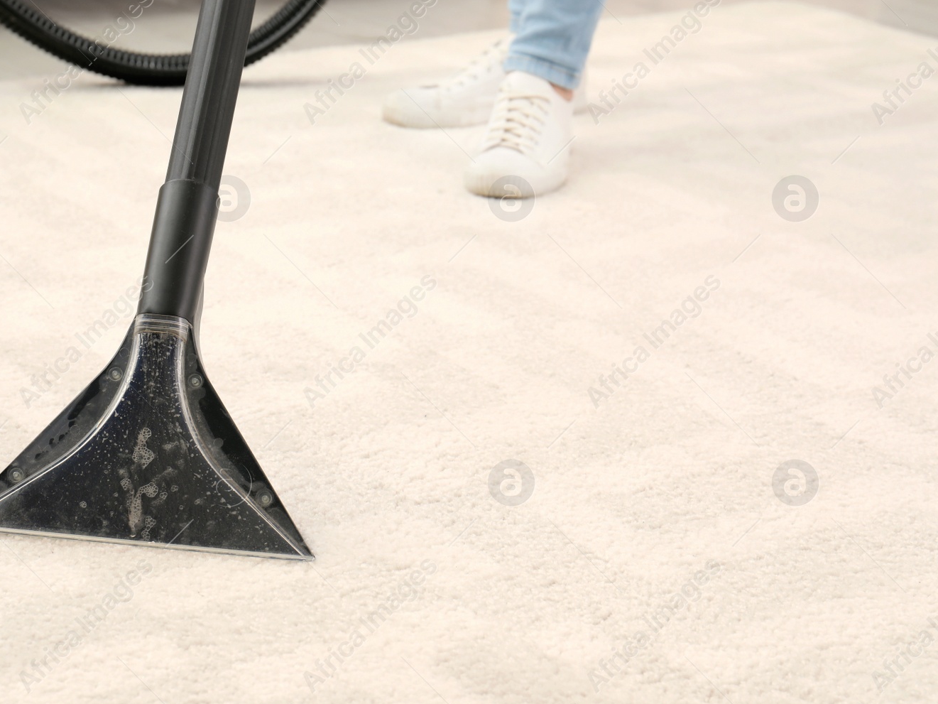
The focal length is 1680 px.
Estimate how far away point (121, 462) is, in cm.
116.5
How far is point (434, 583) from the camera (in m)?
1.15
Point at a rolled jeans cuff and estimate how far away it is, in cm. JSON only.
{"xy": [543, 69], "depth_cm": 179.3}
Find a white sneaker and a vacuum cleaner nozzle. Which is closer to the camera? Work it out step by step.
White sneaker: pixel (461, 95), depth ≈ 193.0 cm
Vacuum cleaner nozzle: pixel (143, 462), depth ≈ 116.5 cm
Depths: 116.5 < 193.0
Answer: vacuum cleaner nozzle
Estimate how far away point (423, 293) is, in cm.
147.9
